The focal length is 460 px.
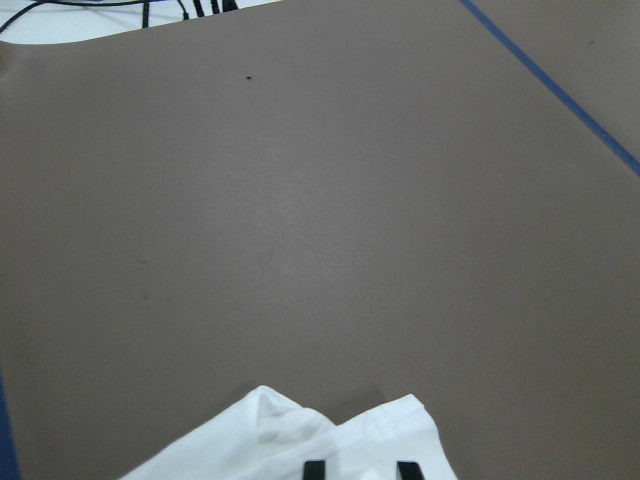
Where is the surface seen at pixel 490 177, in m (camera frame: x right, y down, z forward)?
(0.110, -0.040, 0.301)

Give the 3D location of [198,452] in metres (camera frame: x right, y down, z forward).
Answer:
(-0.053, 0.092, 0.198)

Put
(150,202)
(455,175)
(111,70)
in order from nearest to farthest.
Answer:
1. (150,202)
2. (455,175)
3. (111,70)

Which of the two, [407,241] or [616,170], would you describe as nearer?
[407,241]

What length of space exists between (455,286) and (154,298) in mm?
161

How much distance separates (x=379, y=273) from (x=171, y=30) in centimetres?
24.9

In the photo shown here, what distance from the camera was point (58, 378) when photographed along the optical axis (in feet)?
0.69

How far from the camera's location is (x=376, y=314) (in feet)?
0.80

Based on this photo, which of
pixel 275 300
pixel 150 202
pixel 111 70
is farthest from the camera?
pixel 111 70

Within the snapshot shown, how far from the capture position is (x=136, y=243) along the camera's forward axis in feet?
0.83

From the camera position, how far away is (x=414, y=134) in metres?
0.32

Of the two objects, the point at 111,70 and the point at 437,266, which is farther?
the point at 111,70

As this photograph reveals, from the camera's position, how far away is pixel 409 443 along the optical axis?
0.636 ft

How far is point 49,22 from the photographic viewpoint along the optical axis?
19.87 inches

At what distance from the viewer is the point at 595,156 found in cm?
31.9

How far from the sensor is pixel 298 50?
1.156ft

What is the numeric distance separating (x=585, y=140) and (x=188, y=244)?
0.918 ft

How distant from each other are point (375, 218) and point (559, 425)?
0.14 m

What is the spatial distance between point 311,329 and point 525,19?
344mm

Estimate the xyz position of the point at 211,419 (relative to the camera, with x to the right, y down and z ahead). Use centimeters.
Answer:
(-4.9, 8.2, 20.8)

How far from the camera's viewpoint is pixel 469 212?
284 millimetres

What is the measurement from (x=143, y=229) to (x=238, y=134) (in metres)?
0.09

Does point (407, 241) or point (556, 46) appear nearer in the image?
point (407, 241)
